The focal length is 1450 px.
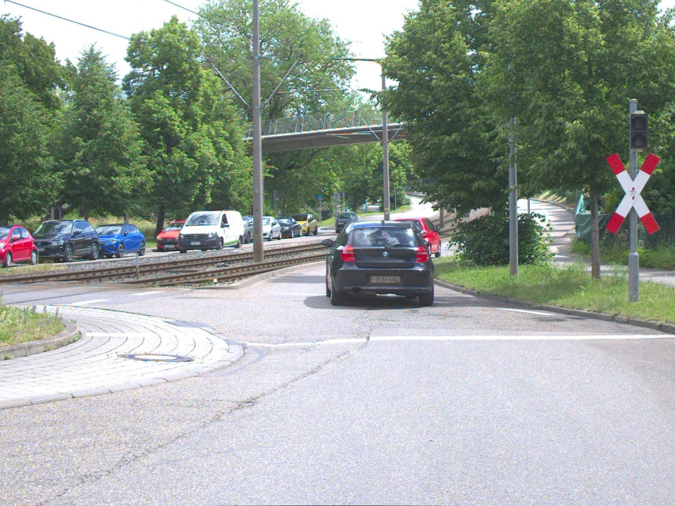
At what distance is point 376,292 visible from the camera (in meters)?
23.2

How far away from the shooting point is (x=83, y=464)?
894cm

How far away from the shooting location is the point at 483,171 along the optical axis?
35.1 meters

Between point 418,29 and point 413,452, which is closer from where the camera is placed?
point 413,452

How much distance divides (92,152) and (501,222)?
36.1 meters

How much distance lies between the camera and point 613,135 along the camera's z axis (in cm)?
2531

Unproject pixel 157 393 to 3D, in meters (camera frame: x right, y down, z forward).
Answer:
(-1.57, 1.22, 12.57)

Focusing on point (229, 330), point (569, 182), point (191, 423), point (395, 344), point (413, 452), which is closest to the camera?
point (413, 452)

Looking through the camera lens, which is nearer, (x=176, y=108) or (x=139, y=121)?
(x=139, y=121)

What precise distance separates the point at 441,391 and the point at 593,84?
47.1 feet

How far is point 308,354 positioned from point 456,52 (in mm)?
18918

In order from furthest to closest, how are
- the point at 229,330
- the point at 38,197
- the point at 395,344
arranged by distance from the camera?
the point at 38,197 → the point at 229,330 → the point at 395,344

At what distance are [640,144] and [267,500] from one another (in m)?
19.3

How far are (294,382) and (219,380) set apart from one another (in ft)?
2.79

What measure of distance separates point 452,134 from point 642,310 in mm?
14061

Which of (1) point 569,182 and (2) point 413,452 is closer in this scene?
(2) point 413,452

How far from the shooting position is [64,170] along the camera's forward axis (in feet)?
196

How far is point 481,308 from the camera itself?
23502mm

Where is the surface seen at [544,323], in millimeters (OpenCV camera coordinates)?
(3024, 1022, 21189)

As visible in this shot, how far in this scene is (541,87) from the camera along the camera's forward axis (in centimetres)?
2558

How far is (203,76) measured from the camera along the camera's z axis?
78.6 meters

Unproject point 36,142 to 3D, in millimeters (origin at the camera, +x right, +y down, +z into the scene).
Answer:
(-12220, -4478, 58673)

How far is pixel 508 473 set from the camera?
350 inches
